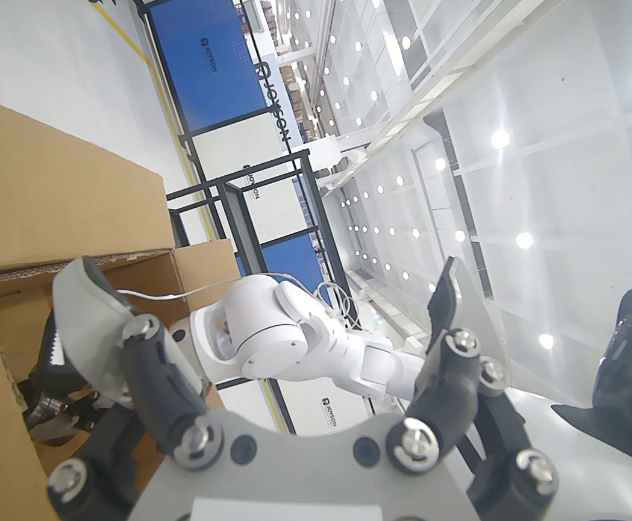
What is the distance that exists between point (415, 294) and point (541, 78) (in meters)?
4.668

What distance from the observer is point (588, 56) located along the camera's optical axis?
352.0cm

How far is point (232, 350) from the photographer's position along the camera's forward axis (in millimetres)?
307

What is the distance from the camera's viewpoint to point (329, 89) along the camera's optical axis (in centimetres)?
621.1

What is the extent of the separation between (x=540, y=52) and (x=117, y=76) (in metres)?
5.443

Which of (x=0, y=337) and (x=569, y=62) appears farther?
(x=569, y=62)

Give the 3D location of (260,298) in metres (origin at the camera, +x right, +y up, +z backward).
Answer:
(-0.061, -0.042, -0.318)

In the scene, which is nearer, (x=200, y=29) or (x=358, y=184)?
(x=200, y=29)

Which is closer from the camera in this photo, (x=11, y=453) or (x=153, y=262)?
(x=11, y=453)

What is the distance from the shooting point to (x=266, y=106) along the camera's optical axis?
3.032 meters

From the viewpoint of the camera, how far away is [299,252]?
3276 millimetres

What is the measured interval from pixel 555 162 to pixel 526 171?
410mm

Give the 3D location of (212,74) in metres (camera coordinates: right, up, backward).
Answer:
(-1.104, 1.986, -2.900)

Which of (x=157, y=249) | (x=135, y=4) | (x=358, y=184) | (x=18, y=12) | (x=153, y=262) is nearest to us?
(x=157, y=249)

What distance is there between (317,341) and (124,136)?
2.262m

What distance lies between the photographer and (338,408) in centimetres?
340.5

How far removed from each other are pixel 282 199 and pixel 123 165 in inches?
115.79

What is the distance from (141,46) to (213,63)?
0.697 meters

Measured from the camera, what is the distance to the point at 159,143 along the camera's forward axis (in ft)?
7.962

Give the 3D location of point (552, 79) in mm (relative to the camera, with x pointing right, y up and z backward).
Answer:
(3414, 2603, -3903)

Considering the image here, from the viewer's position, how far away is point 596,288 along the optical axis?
4.043 meters

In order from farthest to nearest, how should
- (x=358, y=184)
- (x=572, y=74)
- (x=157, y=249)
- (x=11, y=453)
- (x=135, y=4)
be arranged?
1. (x=358, y=184)
2. (x=572, y=74)
3. (x=135, y=4)
4. (x=157, y=249)
5. (x=11, y=453)

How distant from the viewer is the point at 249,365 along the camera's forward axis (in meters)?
0.289
